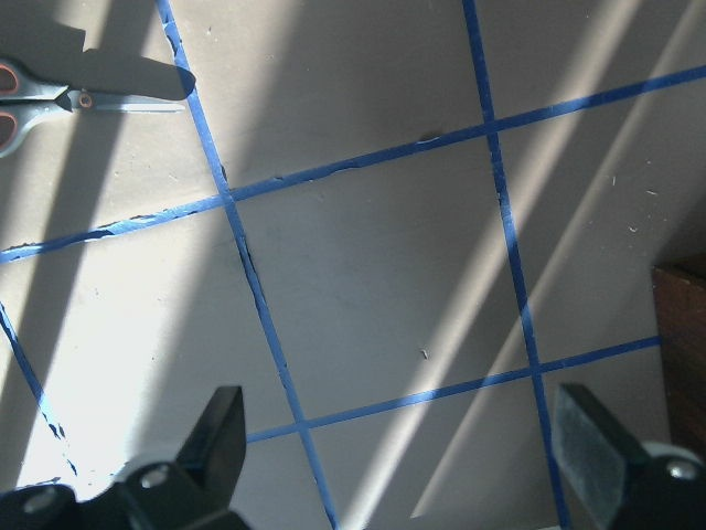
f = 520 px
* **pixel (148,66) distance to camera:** 420 millimetres
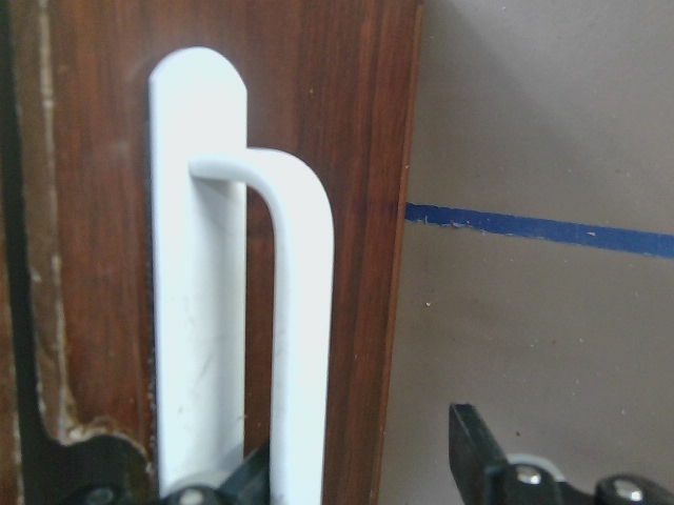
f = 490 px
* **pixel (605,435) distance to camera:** 227 millimetres
